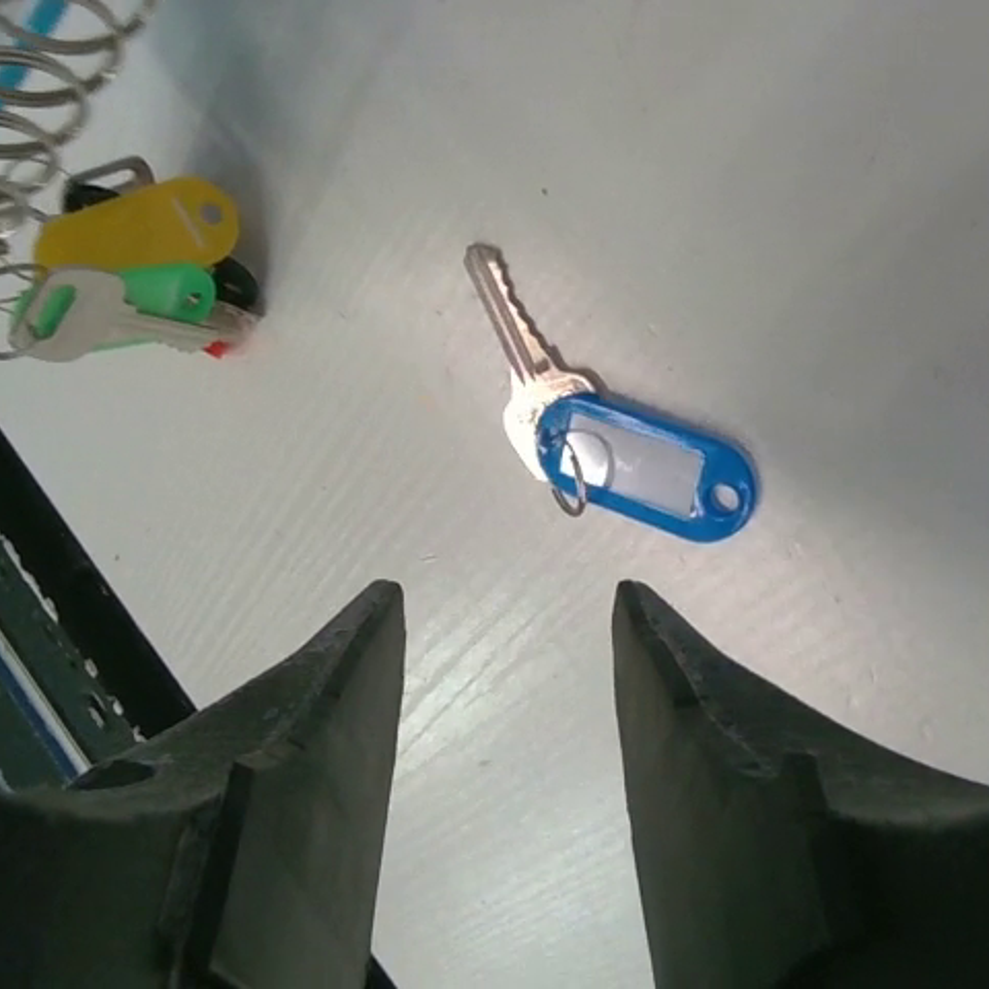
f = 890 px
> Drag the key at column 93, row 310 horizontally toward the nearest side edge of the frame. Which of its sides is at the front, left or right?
left
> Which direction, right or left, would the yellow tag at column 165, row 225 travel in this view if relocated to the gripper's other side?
right
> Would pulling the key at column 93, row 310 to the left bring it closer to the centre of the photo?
no
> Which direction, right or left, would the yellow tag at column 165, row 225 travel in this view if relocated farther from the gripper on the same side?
left
